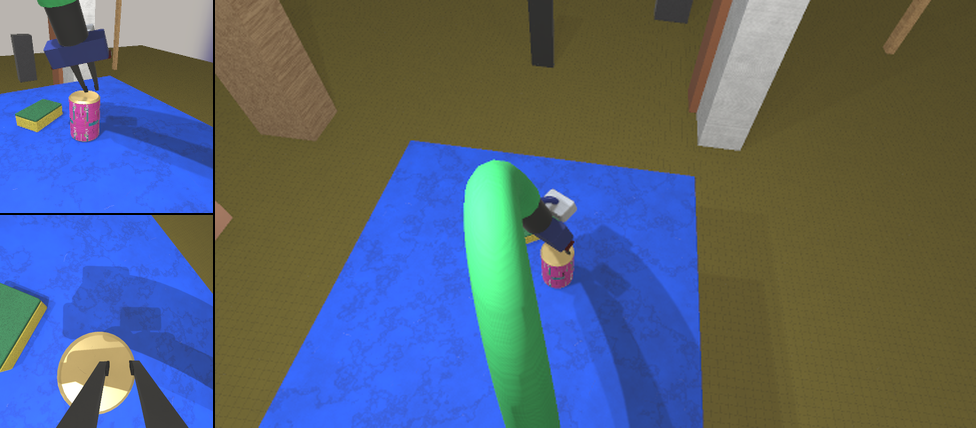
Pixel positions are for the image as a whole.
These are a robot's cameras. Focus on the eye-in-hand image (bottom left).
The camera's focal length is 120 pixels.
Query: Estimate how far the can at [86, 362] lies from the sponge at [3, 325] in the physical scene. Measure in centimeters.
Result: 13.9 centimeters
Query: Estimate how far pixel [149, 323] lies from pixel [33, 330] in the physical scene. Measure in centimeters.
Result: 21.4 centimeters
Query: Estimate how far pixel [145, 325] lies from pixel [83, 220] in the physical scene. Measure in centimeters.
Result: 27.3 centimeters
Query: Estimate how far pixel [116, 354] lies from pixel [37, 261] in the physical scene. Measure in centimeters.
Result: 23.8 centimeters
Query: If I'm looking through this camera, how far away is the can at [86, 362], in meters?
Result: 0.113 meters
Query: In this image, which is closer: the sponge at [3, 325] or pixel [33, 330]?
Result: The sponge at [3, 325]
